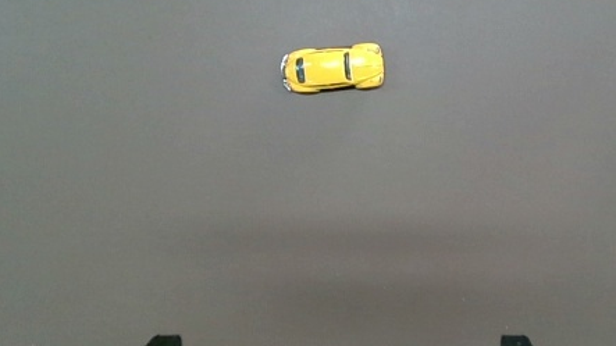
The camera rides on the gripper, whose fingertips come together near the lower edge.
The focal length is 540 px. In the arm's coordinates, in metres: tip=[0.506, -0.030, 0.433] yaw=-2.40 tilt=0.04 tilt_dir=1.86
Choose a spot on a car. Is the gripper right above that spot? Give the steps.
Car: at (312, 71)
Spot straight below the gripper: (374, 147)
Error right in the picture ≈ -0.064 m
Error up in the picture ≈ 0.087 m
Picture right, in the arm's axes = (cos(yaw), sin(yaw)) = (cos(-2.40), sin(-2.40)) = (-0.737, -0.675)
Picture up, in the arm's axes = (-sin(yaw), cos(yaw)) = (0.675, -0.737)
Move = error right · picture right + error up · picture up = -0.064 · (-0.737, -0.675) + 0.087 · (0.675, -0.737) = (0.106, -0.021) m
New position = tip + move = (0.506, -0.030) + (0.106, -0.021) = (0.612, -0.051) m
Distance to move = √(0.106² + (-0.021)²) = 0.108 m
Lined up (within 0.02 m)? 0.108 ≥ 0.02, so no
